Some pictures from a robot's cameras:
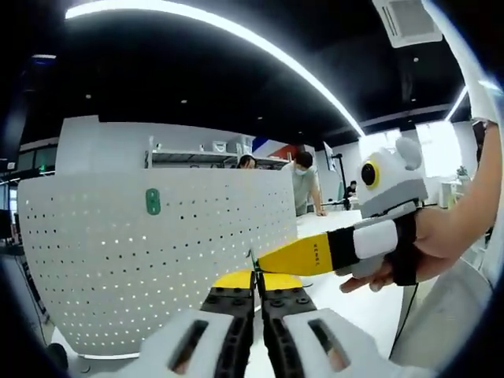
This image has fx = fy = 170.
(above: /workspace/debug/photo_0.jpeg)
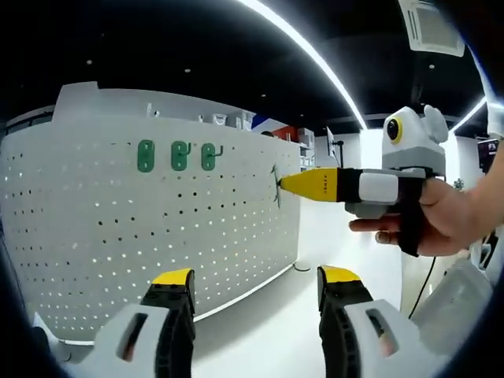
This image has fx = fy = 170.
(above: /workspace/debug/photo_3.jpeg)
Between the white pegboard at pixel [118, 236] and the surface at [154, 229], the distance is 6 centimetres.
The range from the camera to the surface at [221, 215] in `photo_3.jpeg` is 29 centimetres.
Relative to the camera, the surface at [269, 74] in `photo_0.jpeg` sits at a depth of 206 centimetres.
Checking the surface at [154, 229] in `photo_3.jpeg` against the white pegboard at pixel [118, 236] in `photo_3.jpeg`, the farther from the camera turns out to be the surface at [154, 229] in `photo_3.jpeg`.
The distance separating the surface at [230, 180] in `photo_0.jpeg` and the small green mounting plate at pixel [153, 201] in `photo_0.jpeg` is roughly 17 centimetres.
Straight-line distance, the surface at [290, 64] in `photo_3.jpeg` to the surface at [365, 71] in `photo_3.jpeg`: 143 centimetres.
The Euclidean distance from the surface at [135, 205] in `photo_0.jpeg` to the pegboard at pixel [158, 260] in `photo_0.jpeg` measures 10 centimetres.
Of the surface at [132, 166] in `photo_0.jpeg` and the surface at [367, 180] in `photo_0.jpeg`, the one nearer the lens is the surface at [367, 180] in `photo_0.jpeg`.
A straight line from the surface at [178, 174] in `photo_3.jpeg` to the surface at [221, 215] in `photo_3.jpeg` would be 11 centimetres long.
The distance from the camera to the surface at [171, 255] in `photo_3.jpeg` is 22 centimetres.
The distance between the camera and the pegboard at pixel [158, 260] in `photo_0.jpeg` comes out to 24 centimetres.
